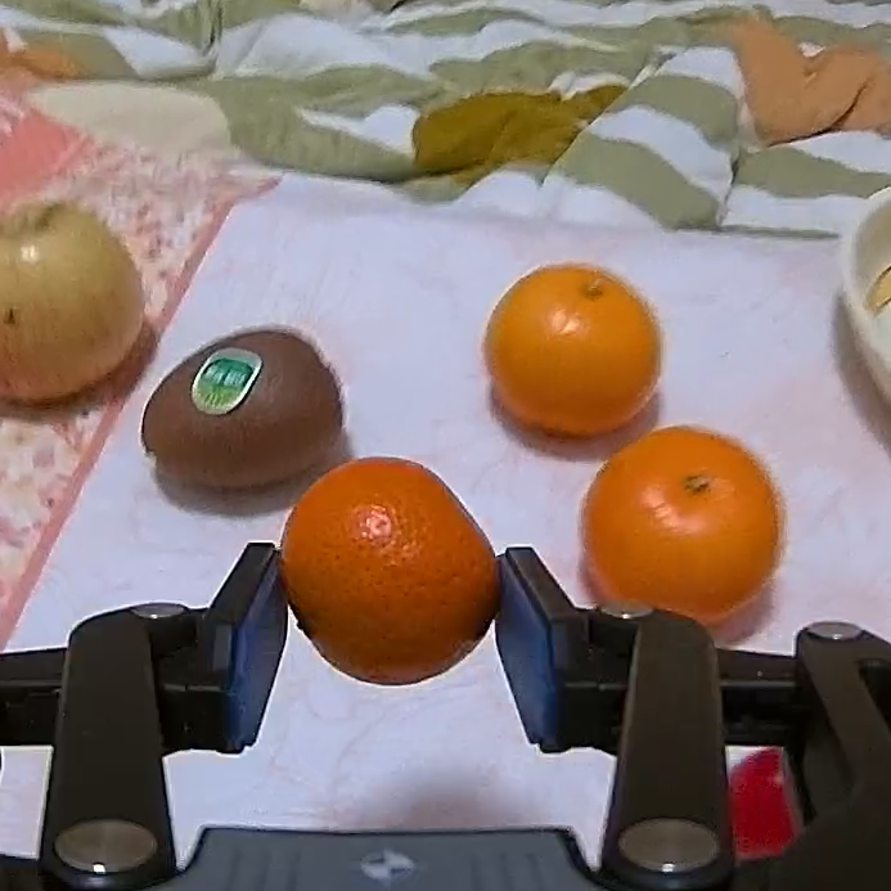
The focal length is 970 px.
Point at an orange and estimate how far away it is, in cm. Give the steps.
Pixel: (387, 568)
Edges: (319, 478), (452, 664)
Size in the image = sqrt((452 - 319)^2 + (664 - 478)^2) = 229 px
Real size: about 3.3 cm
Depth = focal length * real size / size in the image = 970 * 3.3 / 229 = 14.0 cm
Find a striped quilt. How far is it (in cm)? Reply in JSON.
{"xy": [381, 34], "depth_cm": 102.2}
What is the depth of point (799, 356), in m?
0.35
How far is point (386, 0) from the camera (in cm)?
110.7
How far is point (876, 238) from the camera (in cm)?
37.0
